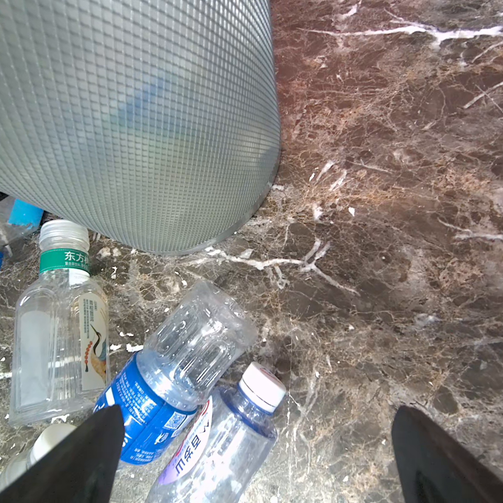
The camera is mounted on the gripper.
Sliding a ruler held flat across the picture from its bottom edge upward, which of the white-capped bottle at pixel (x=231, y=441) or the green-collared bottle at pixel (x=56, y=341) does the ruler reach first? The white-capped bottle
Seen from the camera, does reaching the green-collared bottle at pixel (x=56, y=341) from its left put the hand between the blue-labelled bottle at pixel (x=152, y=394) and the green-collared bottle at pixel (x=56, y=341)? No
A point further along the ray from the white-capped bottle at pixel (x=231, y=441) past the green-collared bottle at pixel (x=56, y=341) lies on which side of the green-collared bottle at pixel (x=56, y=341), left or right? Left
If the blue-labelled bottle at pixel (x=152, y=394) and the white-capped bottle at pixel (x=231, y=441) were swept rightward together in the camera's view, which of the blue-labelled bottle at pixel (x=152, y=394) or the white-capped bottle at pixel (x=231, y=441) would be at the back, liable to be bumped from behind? The blue-labelled bottle
